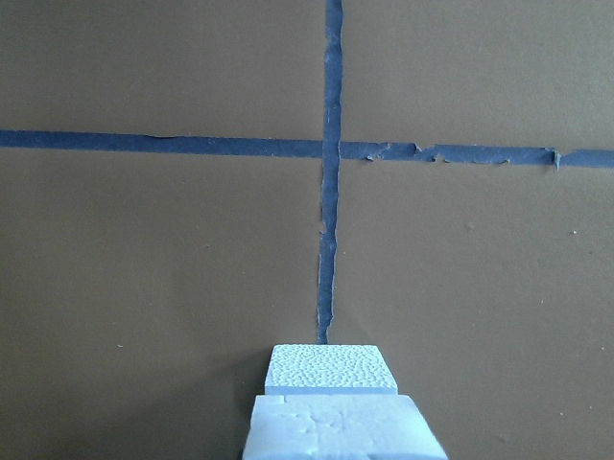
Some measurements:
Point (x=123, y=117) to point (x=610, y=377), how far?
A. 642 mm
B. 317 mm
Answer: B
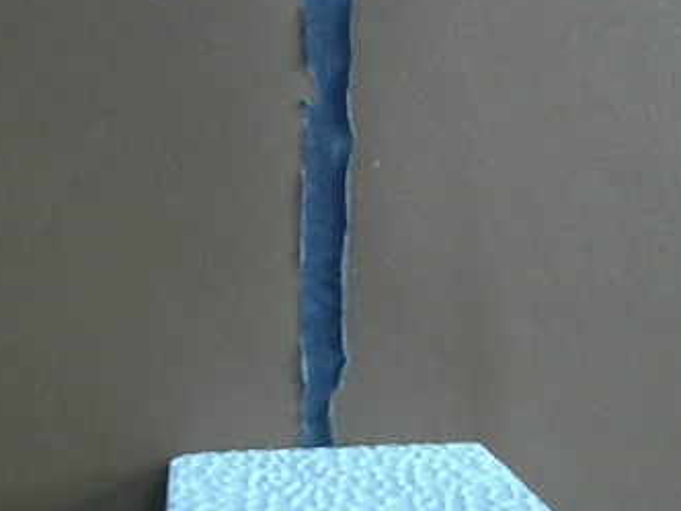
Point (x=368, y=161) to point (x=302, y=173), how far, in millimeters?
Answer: 13 mm.
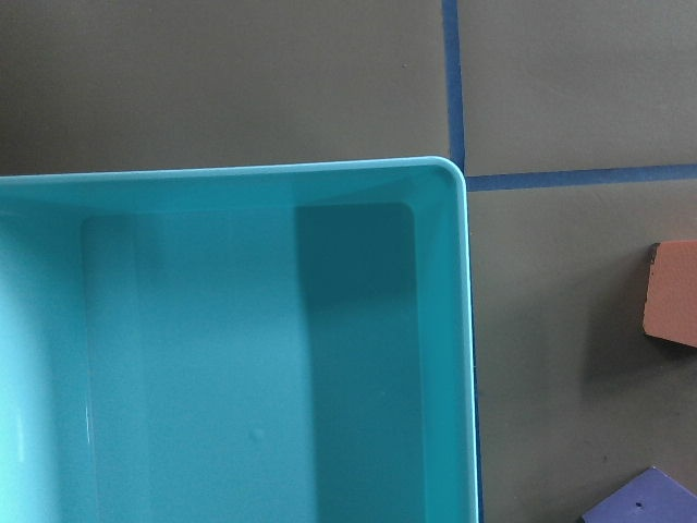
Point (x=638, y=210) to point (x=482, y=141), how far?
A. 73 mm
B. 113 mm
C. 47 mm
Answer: B
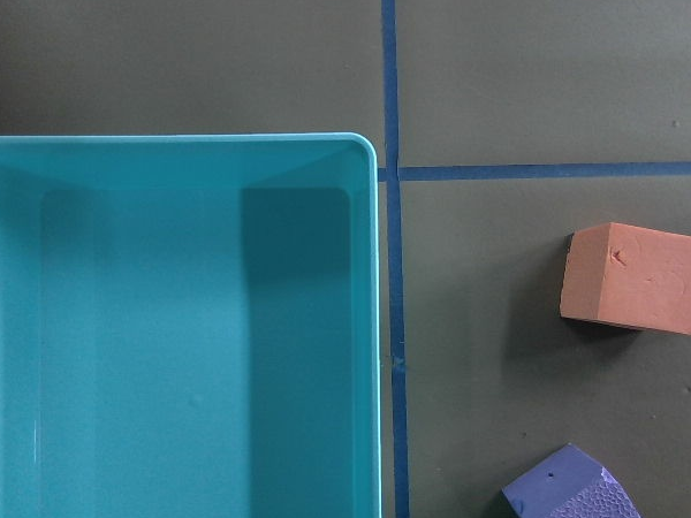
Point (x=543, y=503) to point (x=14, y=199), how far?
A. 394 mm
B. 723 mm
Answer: A
